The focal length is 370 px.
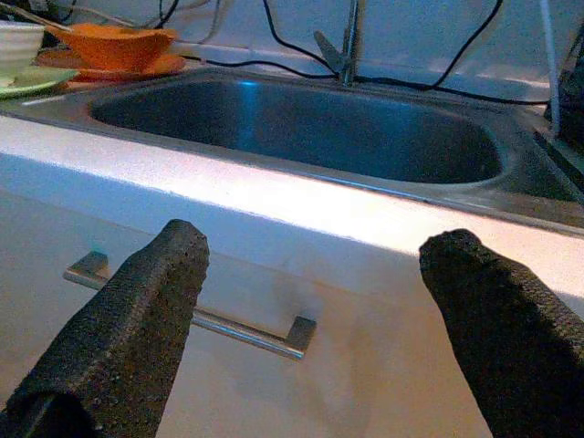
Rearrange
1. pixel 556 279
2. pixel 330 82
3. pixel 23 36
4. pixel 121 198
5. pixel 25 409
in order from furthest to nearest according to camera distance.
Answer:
pixel 330 82
pixel 23 36
pixel 121 198
pixel 556 279
pixel 25 409

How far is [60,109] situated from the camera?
376 millimetres

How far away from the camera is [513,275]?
2.87 inches

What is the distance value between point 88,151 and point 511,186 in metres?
0.323

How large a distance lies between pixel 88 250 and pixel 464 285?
0.953ft

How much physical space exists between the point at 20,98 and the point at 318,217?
0.380 m

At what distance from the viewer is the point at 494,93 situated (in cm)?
59.5

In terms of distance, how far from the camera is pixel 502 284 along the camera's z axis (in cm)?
7.3

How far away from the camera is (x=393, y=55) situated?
0.633 m

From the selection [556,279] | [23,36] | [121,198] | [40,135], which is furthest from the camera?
[23,36]

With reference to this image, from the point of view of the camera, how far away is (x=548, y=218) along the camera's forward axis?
22.8 centimetres

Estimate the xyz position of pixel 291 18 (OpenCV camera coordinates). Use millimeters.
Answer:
(7, -348, 657)

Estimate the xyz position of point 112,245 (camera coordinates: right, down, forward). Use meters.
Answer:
(-0.132, 0.024, 0.277)

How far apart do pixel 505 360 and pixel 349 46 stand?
0.612 m

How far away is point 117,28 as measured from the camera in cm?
64.5

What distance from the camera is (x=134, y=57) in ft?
1.812

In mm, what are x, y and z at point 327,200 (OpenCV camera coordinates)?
(24, -8, 232)

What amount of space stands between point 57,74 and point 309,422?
485mm

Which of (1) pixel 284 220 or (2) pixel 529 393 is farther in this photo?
(1) pixel 284 220

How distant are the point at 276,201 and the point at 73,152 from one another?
165mm

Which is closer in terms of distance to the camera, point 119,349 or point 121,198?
point 119,349

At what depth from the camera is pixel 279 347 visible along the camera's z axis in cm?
23.7

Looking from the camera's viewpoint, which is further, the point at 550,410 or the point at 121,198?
the point at 121,198
